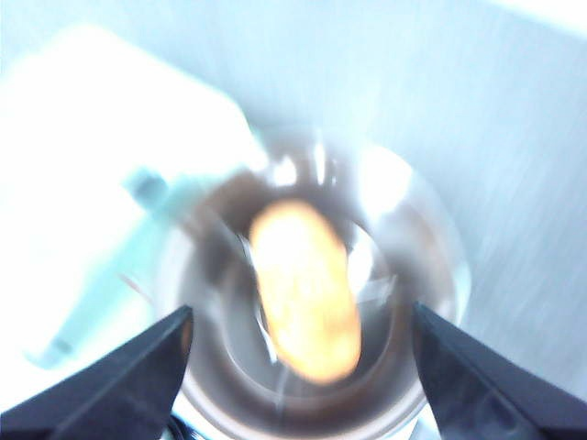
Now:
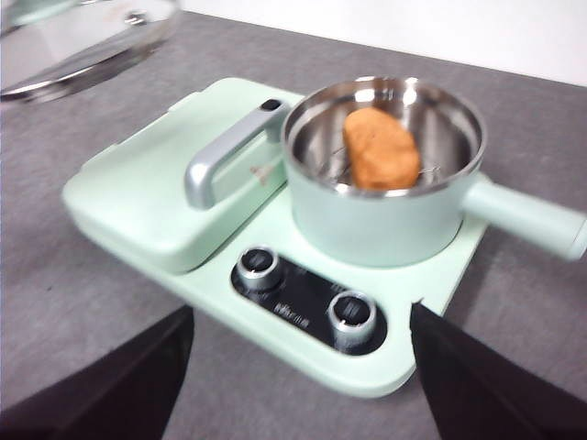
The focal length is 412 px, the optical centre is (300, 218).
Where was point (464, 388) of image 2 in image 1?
on the gripper
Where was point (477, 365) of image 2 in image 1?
on the gripper
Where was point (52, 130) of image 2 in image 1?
out of view
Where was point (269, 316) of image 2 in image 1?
out of view
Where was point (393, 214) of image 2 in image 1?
out of view
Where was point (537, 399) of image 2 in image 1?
on the gripper
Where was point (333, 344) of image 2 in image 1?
out of view
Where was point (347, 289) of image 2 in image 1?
out of view
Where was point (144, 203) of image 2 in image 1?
out of view
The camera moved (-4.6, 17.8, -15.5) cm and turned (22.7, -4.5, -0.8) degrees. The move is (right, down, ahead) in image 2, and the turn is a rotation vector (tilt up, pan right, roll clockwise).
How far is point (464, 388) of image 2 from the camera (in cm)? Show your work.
Match in image 1: it moves with the camera, so can't triangulate
Depth ≈ 8.8 cm
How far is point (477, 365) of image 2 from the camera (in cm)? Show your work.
Match in image 1: it moves with the camera, so can't triangulate
Depth ≈ 8.5 cm
